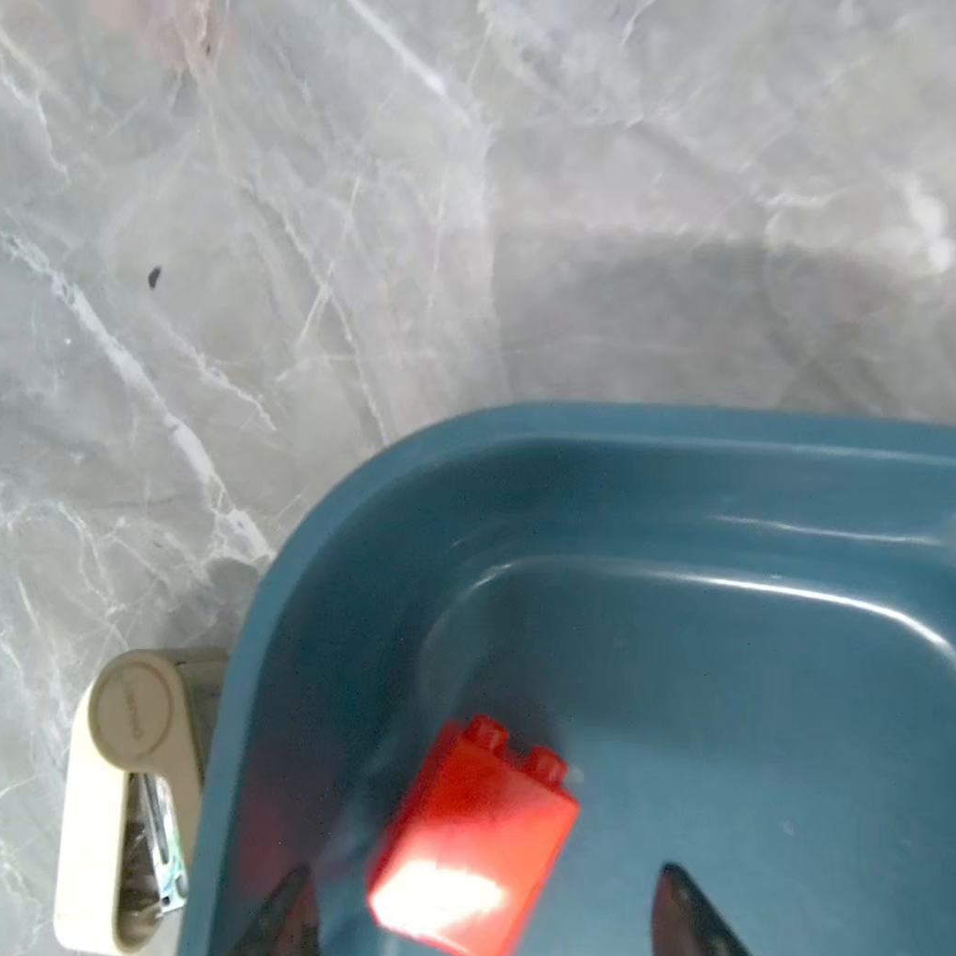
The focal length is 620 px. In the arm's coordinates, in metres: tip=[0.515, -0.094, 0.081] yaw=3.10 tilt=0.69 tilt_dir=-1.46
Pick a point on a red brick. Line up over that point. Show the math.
Red brick: pixel (471, 846)
Where the gripper would land: (518, 848)
Error right in the image ≈ -0.009 m
Error up in the image ≈ 0.000 m
Image right, in the arm's axes = (cos(yaw), sin(yaw)) = (cos(3.10), sin(3.10)) = (-0.999, 0.042)
Image up, in the arm's axes = (-sin(yaw), cos(yaw)) = (-0.042, -0.999)
Move = error right * image right + error up * image up = -0.009 * (-0.999, 0.042) + 0.000 * (-0.042, -0.999) = (0.009, 0.000) m
Goal = tip + move = (0.515, -0.094) + (0.009, 0.000) = (0.524, -0.094) m
Length of the move = sqrt(0.009^2 + 0.000^2) = 0.009 m
Lined up before the move (within 0.02 m)? 0.009 < 0.02, so yes
